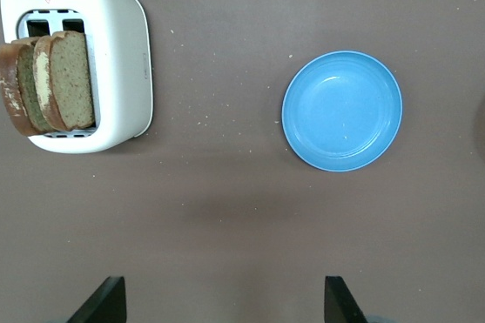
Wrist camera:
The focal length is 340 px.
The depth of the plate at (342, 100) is 563 mm.
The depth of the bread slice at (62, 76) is 355 mm.
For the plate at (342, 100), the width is 197 mm.
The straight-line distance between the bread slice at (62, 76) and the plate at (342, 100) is 411 mm.
